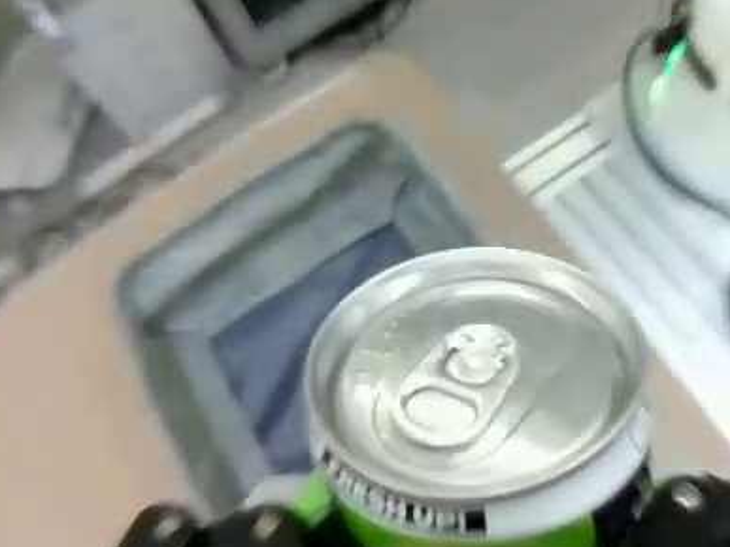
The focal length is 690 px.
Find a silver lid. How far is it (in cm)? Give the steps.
Position in the image: (474, 372)
Edge pixels: (306, 376), (640, 376)
Apparent size = 640 - 306 = 334 px
Physical size ~ 5.6 cm
Depth = focal length * physical size / apparent size = 690 * 5.6 / 334 = 11.6 cm
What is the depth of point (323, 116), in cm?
55.2
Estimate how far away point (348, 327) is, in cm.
12.0
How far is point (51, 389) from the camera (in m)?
0.475
